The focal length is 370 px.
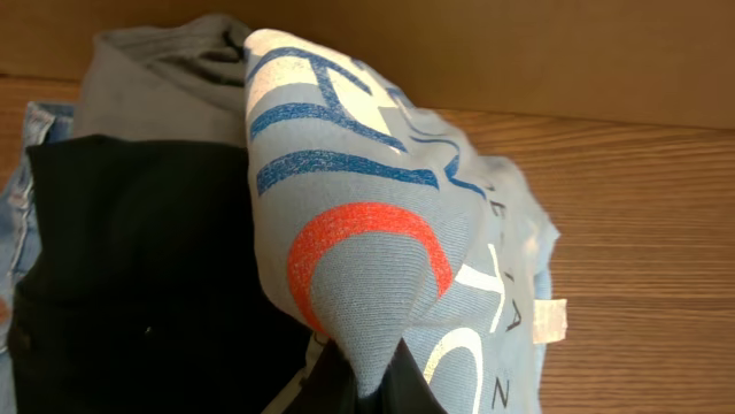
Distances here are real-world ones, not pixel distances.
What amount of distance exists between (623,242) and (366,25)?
28.7 centimetres

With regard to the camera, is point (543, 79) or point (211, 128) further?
point (543, 79)

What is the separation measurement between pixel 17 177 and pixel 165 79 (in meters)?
0.094

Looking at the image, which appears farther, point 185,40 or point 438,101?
point 438,101

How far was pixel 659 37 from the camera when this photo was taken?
23.3cm

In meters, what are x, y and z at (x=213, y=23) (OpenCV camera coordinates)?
(-0.090, -0.106, 0.212)

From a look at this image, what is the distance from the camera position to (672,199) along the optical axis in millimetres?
346

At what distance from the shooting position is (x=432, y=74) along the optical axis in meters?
0.280

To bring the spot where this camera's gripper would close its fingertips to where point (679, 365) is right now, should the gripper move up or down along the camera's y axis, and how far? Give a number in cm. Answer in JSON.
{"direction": "down", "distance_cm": 9.6}

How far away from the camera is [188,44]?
0.210m

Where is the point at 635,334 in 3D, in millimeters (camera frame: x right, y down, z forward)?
(223, 106, 309)

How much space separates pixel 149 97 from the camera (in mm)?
196

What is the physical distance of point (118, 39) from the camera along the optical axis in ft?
0.661

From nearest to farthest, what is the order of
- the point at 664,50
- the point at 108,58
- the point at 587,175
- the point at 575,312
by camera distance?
the point at 108,58
the point at 664,50
the point at 575,312
the point at 587,175

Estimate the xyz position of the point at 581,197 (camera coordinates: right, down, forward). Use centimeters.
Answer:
(19.3, -1.0, 33.7)

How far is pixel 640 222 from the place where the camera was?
336 mm

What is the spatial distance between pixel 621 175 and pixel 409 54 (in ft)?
0.788

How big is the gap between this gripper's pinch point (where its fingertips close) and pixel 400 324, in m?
0.021

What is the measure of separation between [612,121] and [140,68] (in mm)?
392

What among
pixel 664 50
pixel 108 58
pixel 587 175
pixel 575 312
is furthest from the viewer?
pixel 587 175

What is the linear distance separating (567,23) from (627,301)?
0.772ft

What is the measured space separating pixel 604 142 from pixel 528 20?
0.193 m

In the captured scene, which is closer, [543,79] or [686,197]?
[543,79]

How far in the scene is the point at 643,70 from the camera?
0.884ft

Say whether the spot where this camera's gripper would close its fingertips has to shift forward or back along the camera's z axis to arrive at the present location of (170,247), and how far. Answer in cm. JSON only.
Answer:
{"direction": "forward", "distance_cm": 5.9}

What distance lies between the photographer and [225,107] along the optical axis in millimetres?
212

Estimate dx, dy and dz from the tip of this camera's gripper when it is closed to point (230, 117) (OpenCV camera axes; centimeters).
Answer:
(-7.7, -8.4, 11.5)
